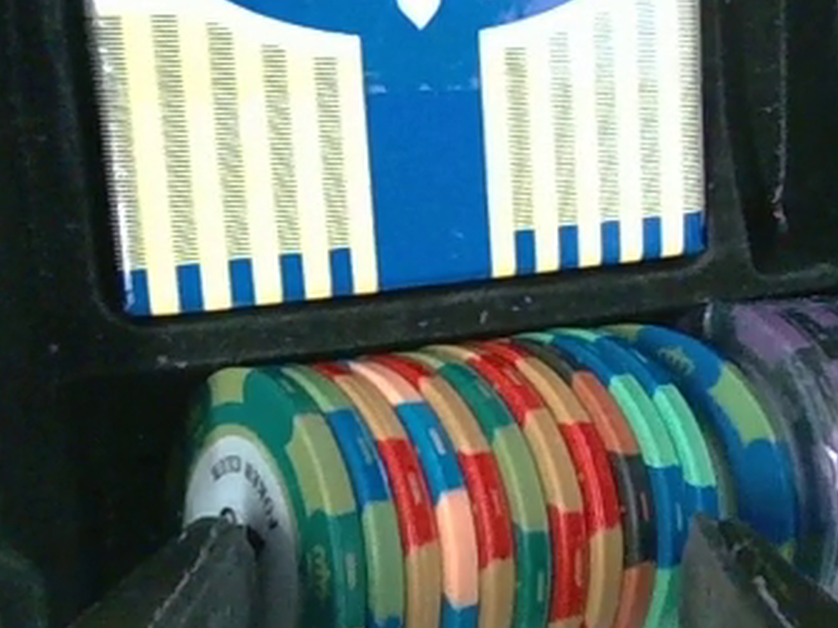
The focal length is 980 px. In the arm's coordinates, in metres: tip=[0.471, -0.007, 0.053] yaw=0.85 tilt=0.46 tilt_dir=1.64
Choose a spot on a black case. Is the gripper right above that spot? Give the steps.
Black case: pixel (33, 401)
Where the gripper would land: (469, 577)
Offset right in the picture ≈ -0.039 m
Offset up in the picture ≈ 0.018 m
Picture right, in the arm's axes = (cos(yaw), sin(yaw)) = (cos(0.85), sin(0.85)) = (0.660, 0.751)
Picture up, in the arm's axes = (-sin(yaw), cos(yaw)) = (-0.751, 0.660)
Move = offset right · picture right + offset up · picture up = -0.039 · (0.660, 0.751) + 0.018 · (-0.751, 0.660) = (-0.039, -0.017) m
Goal = tip + move = (0.471, -0.007) + (-0.039, -0.017) = (0.432, -0.024) m
Distance to move = √((-0.039)² + (-0.017)²) = 0.043 m
Lined up (within 0.02 m)? 0.043 ≥ 0.02, so no
